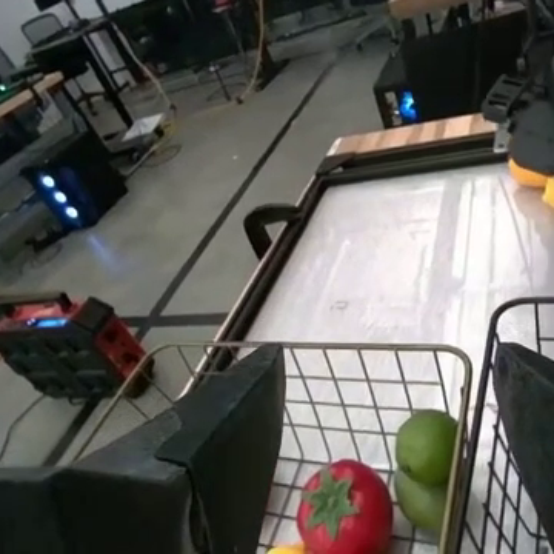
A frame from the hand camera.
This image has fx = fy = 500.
Could you tell me the side and height adjustment to line the gripper up with the fruit at <425, 433>?
Answer: 4.6 cm to the right and 16.2 cm down.
Could you tell me the side and height adjustment to line the gripper up with the tomato at <347, 505>?
Answer: 0.8 cm to the left and 19.9 cm down.
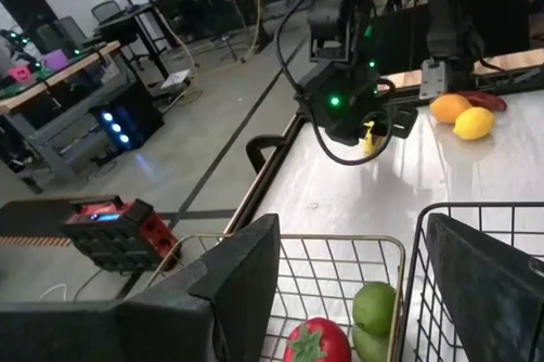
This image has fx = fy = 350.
Could you tell me the side and height adjustment to line the gripper up with the tomato at <319, 340>?
Answer: 1.3 cm to the left and 21.5 cm down.
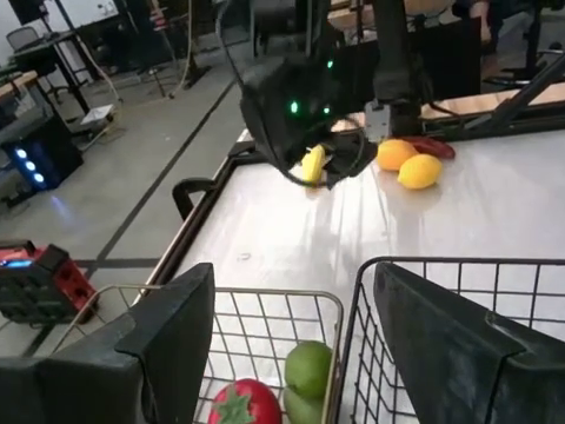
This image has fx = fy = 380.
Could you tell me the side and height adjustment to line the gripper up with the tomato at <246, 404>?
Answer: 2.2 cm to the left and 21.6 cm down.
